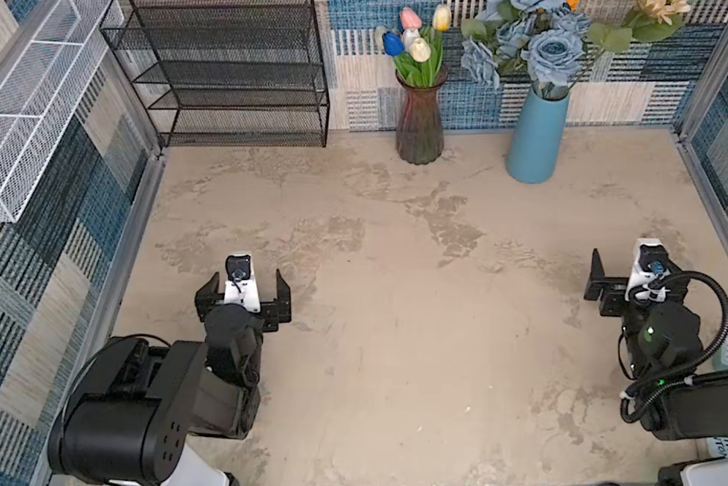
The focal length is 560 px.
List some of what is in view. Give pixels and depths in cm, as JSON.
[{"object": "black wire shelf rack", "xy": [242, 61], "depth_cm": 113.1}]
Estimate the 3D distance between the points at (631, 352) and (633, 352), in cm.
0.6
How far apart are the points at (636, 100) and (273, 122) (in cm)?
81.4
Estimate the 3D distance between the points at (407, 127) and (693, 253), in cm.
59.5
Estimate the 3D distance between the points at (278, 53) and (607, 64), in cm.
68.3
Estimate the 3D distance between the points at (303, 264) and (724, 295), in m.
0.678
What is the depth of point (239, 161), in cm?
119.4
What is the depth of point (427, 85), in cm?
102.9
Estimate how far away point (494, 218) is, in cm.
109.8
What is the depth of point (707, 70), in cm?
115.4
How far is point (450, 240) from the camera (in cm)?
105.9
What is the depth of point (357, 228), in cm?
108.4
